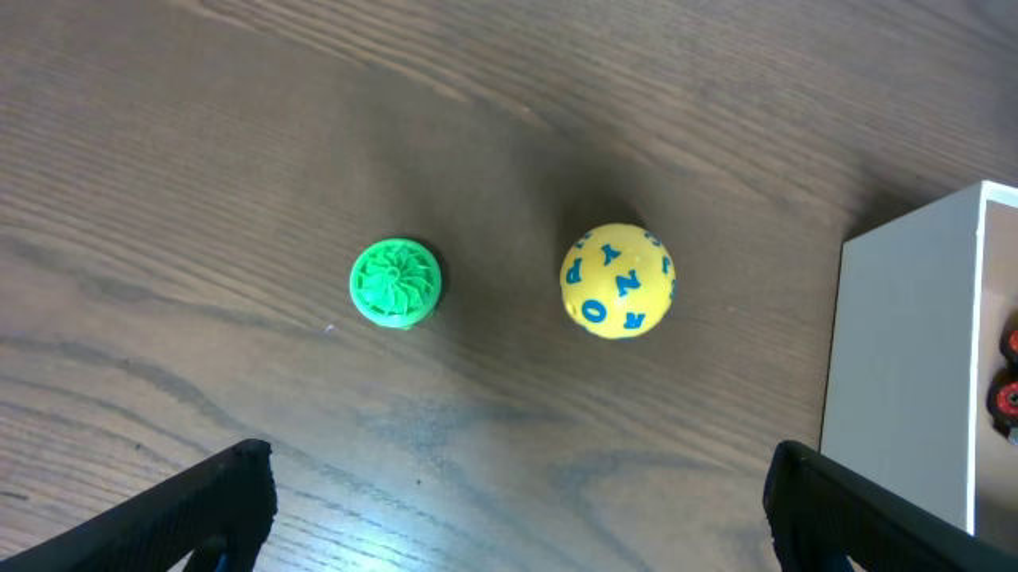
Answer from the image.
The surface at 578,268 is 2.1in above the tabletop.
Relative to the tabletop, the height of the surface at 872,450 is 2.0in.
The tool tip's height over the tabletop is 8.5in.
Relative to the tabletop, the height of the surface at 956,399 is 4.1in.
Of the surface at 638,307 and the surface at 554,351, the surface at 554,351 is lower.
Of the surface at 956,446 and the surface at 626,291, the surface at 956,446 is higher.
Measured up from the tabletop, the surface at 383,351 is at 0.0in.
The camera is 12.4in above the tabletop.
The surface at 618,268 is 2.6in above the tabletop.
